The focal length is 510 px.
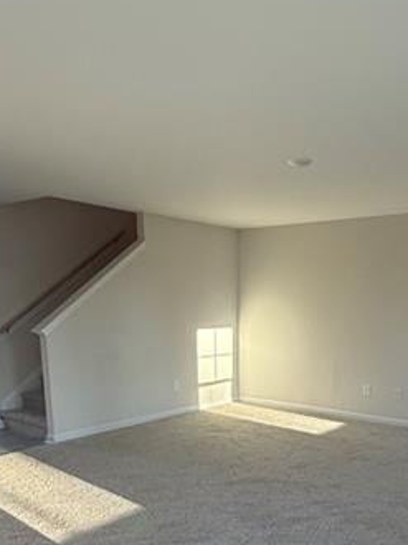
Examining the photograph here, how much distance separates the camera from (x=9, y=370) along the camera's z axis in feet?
20.3

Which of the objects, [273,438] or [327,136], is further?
[273,438]

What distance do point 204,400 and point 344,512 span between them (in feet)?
11.9

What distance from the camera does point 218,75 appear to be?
248cm

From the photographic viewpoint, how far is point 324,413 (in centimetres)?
617

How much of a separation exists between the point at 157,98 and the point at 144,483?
2.76 metres

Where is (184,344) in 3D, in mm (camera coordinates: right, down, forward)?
(-222, 958, 6486)

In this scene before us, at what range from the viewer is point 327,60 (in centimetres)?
229

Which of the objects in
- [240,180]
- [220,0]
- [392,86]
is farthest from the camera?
[240,180]

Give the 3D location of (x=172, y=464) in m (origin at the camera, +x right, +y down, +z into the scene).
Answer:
(-0.28, 1.73, 4.38)

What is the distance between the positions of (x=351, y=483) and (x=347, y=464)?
1.48 ft

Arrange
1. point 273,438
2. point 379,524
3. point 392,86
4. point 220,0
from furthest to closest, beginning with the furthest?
point 273,438 > point 379,524 > point 392,86 > point 220,0

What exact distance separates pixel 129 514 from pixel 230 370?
384cm

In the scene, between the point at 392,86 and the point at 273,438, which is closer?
the point at 392,86

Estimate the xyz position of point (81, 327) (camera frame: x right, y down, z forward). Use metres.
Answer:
(-1.24, 0.65, 5.61)

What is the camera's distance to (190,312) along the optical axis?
6609 millimetres

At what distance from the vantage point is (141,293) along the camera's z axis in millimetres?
6111

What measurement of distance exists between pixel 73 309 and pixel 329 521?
11.4 ft

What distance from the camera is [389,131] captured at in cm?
306

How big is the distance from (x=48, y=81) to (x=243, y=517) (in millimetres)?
2682

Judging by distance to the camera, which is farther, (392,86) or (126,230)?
(126,230)

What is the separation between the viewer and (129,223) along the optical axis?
7459 mm

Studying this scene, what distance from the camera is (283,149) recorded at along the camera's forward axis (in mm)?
3485
